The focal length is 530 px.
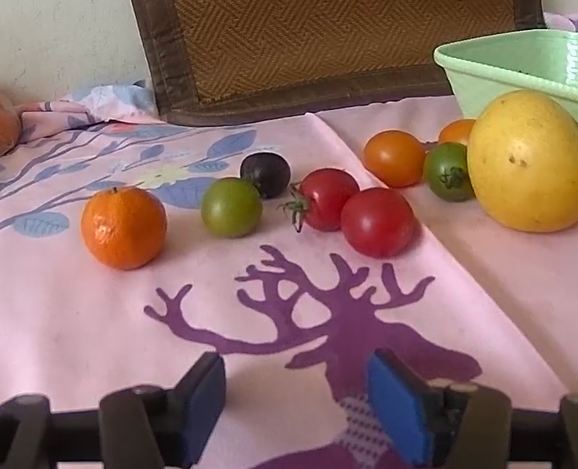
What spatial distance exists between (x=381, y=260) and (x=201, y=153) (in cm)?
17.0

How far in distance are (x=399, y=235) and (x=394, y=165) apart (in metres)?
0.062

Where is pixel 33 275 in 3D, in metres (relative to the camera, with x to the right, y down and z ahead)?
(-0.122, 0.019, 0.233)

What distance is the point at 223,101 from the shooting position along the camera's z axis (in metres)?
0.416

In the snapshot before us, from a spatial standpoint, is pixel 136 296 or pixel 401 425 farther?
pixel 136 296

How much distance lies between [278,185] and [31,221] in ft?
0.478

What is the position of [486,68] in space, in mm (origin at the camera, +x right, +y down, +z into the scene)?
(108, -92, 270)

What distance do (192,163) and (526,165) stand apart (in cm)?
20.3

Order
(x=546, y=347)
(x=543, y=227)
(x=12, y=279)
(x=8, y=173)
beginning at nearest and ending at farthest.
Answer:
(x=546, y=347)
(x=543, y=227)
(x=12, y=279)
(x=8, y=173)

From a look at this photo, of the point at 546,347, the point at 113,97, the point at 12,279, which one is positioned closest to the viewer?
the point at 546,347

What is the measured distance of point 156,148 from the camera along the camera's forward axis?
365 millimetres

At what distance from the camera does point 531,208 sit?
0.202 m

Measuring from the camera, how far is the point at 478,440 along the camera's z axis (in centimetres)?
7.8

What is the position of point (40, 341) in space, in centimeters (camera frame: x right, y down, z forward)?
(-9.9, 4.2, 19.3)

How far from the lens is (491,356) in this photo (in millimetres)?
164

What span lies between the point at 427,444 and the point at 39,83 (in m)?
0.475

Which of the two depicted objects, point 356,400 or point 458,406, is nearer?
point 458,406

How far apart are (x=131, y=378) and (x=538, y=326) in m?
0.145

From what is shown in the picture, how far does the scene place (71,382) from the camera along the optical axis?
0.174 m

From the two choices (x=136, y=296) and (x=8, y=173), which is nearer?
(x=136, y=296)

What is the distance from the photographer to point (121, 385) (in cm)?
17.2

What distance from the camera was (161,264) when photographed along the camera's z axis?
9.17 inches

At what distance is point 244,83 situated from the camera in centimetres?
45.6
